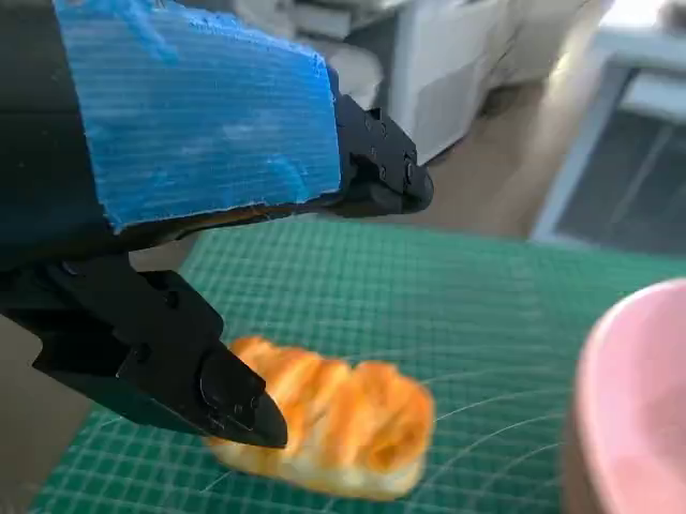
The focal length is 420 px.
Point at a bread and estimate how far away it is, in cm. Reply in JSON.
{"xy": [360, 422], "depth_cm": 19.8}
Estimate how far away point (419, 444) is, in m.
0.200
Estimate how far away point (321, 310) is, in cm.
30.9
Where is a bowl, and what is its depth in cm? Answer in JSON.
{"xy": [601, 473], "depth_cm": 13.4}
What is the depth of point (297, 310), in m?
0.309
